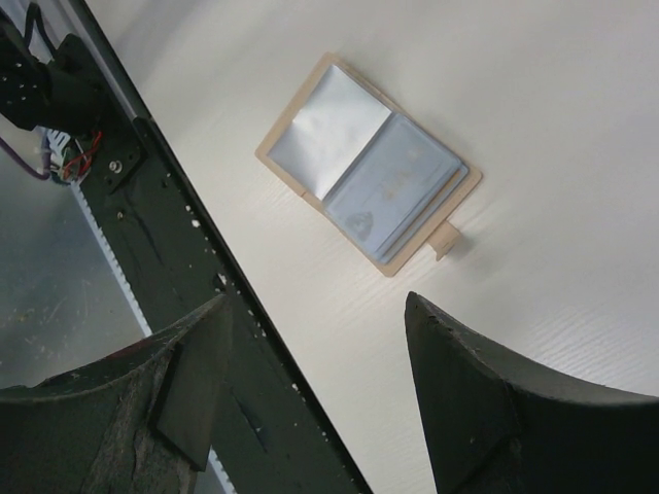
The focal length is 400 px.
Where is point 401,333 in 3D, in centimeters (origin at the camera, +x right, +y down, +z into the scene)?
(5.6, 6.5, 31.5)

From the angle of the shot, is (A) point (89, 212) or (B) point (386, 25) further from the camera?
(A) point (89, 212)

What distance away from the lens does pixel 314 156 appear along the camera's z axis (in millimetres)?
326

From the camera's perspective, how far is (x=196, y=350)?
10.4 cm

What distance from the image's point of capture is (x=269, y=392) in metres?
0.362

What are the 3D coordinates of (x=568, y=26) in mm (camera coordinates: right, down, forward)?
(160, -150, 266)

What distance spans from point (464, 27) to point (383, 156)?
0.363 feet

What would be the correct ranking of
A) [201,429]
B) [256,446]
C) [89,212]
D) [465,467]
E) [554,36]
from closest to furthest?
[465,467] < [201,429] < [554,36] < [256,446] < [89,212]

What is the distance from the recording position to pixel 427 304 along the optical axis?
0.131m

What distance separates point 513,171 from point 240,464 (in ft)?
1.131

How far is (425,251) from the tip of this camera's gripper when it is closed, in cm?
17.6

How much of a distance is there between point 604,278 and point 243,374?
29.8 centimetres

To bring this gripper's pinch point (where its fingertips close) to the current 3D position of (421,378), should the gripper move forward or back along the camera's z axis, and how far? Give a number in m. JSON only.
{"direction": "back", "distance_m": 0.024}

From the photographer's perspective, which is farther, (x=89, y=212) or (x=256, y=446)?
(x=89, y=212)

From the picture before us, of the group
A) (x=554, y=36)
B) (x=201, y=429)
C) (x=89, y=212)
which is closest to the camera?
(x=201, y=429)

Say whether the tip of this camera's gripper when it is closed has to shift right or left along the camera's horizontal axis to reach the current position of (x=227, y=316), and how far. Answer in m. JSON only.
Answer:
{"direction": "left", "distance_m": 0.031}

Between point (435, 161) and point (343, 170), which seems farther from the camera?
point (343, 170)

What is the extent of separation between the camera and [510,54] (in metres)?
0.281

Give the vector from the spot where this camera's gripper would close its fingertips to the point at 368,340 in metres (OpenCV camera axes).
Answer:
(0.035, 0.052, 0.177)

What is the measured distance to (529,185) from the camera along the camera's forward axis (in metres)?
0.276

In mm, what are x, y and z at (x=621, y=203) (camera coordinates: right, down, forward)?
(186, -30, 254)

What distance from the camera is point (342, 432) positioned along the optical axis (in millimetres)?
336

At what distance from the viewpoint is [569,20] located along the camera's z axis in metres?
0.266

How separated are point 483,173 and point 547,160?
0.041 metres

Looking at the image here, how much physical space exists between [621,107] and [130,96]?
0.452 meters

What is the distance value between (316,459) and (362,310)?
13.6cm

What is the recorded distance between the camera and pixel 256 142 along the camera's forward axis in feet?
1.214
